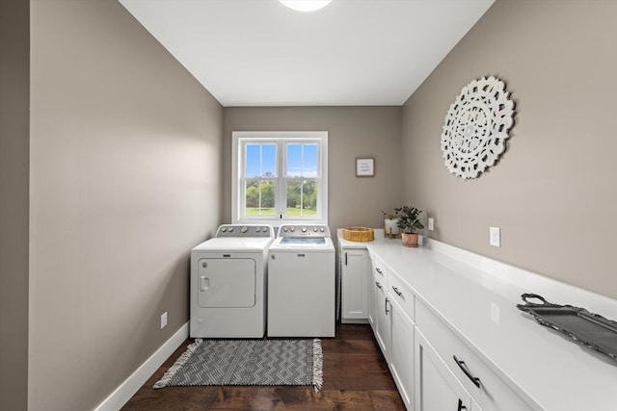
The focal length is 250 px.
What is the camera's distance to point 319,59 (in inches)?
82.9

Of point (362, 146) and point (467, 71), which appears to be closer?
point (467, 71)

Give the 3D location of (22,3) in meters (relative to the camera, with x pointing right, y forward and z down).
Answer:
(-1.23, 1.08, -0.87)

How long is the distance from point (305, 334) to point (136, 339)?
4.38 ft

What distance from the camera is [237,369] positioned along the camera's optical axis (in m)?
1.92

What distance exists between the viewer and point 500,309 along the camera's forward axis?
1079 millimetres

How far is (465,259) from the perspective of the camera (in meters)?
1.78

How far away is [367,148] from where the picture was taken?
315 cm

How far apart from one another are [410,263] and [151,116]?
2.20 m

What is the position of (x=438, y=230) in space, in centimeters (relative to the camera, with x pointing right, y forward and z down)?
(115, 223, 22)

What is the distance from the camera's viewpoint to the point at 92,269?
1.37 meters

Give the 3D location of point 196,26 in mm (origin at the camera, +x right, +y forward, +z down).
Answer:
(-778, 1736, -1242)

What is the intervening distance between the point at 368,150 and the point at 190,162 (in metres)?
2.05

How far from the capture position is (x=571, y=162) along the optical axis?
3.53ft

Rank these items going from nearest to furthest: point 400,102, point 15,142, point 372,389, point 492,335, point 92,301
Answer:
point 492,335, point 15,142, point 92,301, point 372,389, point 400,102

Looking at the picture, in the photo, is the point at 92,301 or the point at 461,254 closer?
the point at 92,301

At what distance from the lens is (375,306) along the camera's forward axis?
2.26 m

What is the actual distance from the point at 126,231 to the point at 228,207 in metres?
1.60

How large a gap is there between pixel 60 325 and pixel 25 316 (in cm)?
17

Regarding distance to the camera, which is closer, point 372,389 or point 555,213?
point 555,213

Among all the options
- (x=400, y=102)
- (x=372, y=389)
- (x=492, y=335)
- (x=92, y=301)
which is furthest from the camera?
(x=400, y=102)

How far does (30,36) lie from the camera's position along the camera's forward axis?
3.52 feet

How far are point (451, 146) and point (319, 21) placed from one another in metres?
1.32
